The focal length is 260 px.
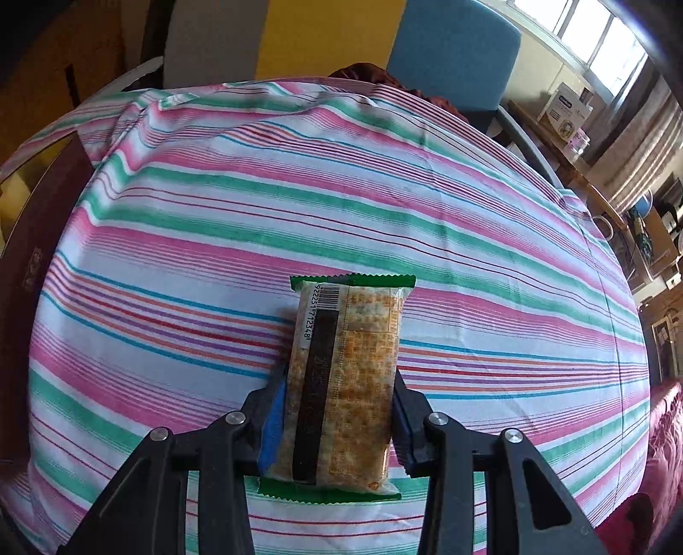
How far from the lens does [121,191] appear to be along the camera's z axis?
0.15m

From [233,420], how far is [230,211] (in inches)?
5.36

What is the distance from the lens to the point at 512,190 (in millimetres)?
263

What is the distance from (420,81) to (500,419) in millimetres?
820

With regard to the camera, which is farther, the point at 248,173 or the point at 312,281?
the point at 248,173

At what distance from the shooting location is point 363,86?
0.26 meters

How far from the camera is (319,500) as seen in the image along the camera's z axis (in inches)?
3.28

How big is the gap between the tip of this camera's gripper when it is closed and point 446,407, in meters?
0.07

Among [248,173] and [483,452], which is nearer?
[483,452]

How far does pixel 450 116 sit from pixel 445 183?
5.77 inches

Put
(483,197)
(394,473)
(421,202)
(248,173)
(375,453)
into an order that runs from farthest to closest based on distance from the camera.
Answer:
(483,197) > (421,202) > (248,173) > (394,473) > (375,453)

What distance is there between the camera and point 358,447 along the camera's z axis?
0.09m

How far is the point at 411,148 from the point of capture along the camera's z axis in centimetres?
24.1

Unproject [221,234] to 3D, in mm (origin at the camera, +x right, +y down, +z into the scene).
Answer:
(-72, -40, 151)

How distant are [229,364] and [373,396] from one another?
72 mm

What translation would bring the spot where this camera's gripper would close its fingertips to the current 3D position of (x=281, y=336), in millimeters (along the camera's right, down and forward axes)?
(-29, -17, 3)

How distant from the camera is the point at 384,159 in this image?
0.22 metres

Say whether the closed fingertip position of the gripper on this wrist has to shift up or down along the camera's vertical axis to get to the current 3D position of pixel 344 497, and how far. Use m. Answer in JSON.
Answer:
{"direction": "down", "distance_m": 0.043}

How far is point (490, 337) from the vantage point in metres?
0.16

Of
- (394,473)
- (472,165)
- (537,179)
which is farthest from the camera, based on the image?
(537,179)

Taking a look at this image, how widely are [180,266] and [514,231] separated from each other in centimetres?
29.7

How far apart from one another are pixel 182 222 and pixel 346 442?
160 mm

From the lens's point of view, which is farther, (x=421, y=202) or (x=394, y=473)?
(x=421, y=202)

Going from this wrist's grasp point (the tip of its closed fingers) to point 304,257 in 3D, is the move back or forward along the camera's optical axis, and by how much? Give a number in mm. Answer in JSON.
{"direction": "forward", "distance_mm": 27}

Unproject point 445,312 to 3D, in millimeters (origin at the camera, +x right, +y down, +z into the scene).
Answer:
(71, 9, 160)

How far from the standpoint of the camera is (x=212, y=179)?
16.8 centimetres

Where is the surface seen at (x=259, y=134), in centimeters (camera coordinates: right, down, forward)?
(-6.9, -14.7, 19.6)
